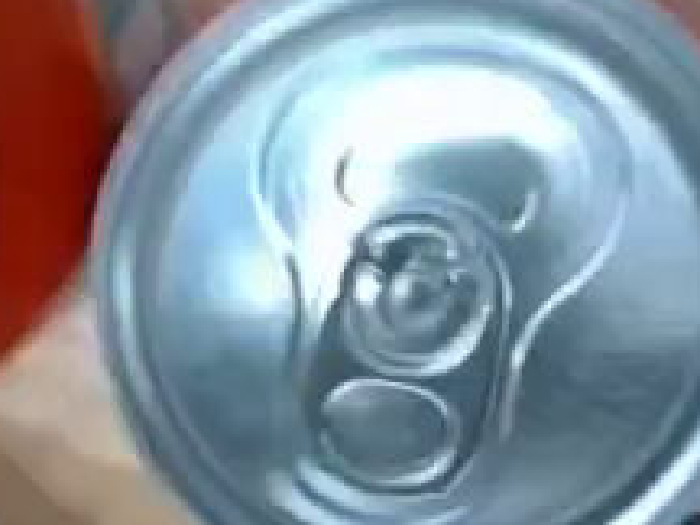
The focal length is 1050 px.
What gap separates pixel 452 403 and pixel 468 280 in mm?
11

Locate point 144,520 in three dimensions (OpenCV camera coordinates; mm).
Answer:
(-47, 59, 233)

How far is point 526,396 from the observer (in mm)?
92

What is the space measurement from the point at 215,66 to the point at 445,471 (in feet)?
0.130

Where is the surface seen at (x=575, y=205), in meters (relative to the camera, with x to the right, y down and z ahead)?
(0.017, -0.004, 0.089)

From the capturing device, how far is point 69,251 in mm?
102

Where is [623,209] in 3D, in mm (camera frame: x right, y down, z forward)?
(21, -4, 89)

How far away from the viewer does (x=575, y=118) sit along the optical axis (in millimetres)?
87

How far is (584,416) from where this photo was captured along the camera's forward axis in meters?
0.092

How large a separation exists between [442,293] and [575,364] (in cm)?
1.2

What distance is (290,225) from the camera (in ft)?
0.295

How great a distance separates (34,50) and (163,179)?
18mm

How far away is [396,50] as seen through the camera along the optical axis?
8.7 centimetres

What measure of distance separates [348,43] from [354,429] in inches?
1.27

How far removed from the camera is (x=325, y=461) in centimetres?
9.3

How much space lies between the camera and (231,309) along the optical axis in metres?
0.092

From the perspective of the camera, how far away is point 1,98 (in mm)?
88

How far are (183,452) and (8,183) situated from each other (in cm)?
2.9
